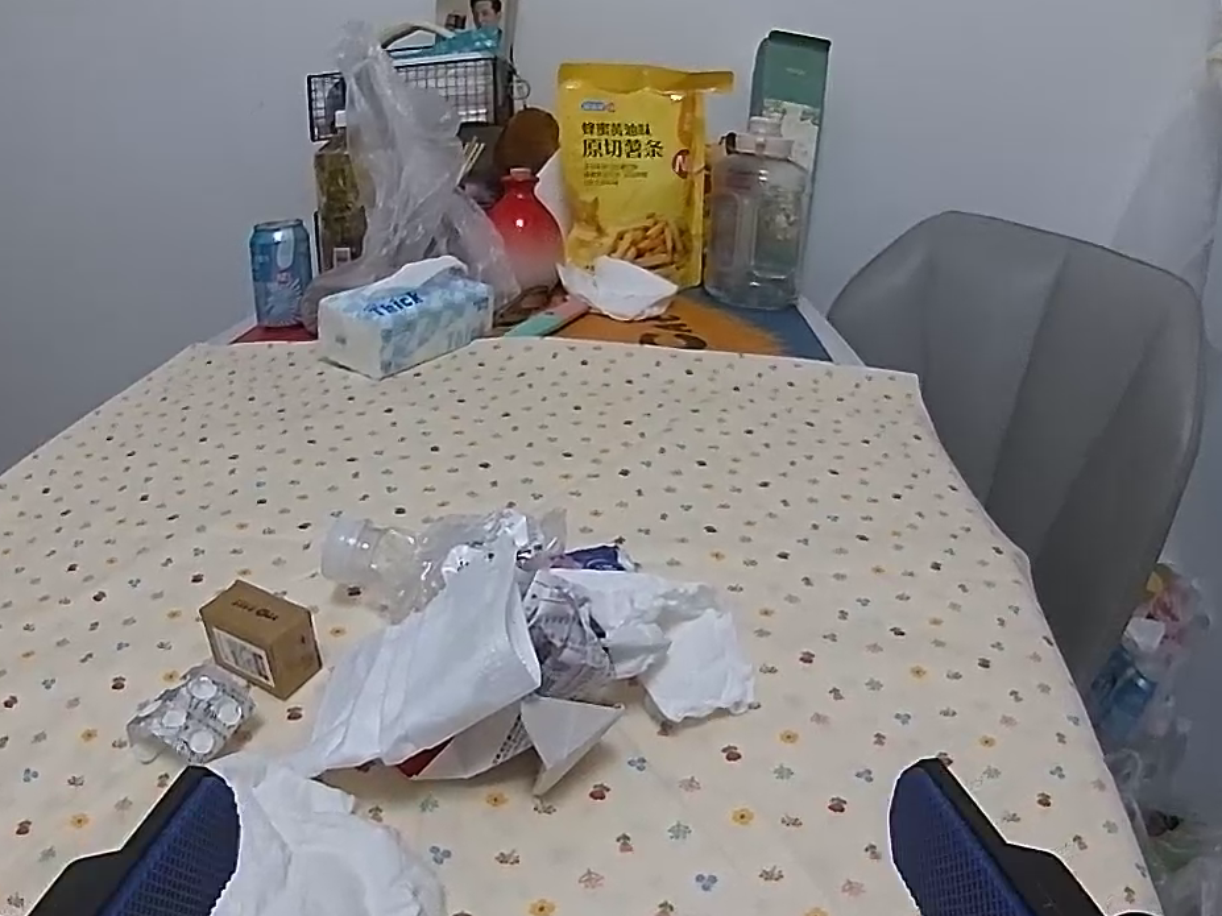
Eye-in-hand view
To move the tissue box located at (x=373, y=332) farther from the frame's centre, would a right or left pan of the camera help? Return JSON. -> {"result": "right"}
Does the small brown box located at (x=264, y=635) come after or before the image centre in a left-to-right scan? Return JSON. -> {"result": "before"}
